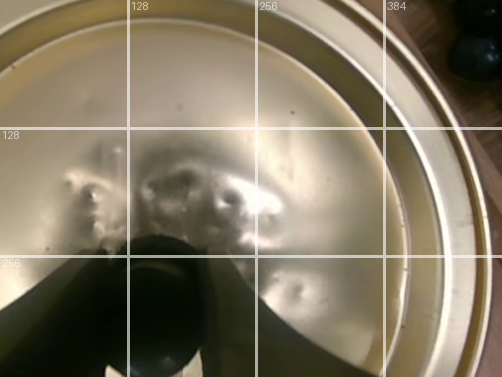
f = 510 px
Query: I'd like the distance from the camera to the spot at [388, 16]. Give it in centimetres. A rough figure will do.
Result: About 19 cm
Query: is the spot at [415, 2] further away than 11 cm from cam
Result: Yes
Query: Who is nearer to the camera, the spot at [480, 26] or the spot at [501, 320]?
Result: The spot at [480, 26]
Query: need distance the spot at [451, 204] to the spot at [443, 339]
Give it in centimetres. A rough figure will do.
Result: About 4 cm
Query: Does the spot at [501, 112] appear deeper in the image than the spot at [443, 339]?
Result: Yes
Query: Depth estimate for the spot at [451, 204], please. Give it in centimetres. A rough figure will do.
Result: About 14 cm
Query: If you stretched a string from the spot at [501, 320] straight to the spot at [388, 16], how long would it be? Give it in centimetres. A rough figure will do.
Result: About 14 cm
